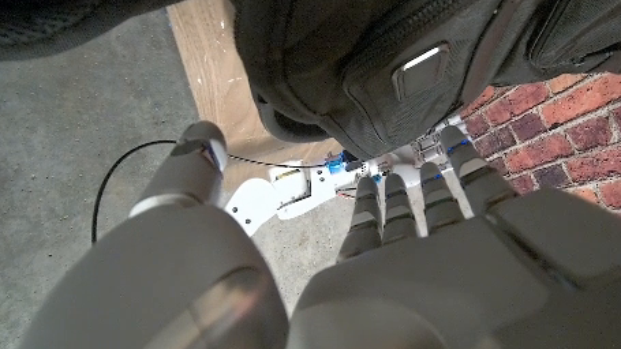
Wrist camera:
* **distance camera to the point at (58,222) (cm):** 81.1
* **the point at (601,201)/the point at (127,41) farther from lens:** point at (127,41)
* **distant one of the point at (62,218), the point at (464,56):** point at (62,218)
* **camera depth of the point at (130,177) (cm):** 85.6
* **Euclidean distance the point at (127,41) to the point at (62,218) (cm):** 45.6
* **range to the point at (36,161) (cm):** 82.8
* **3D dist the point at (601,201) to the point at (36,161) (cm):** 134.7
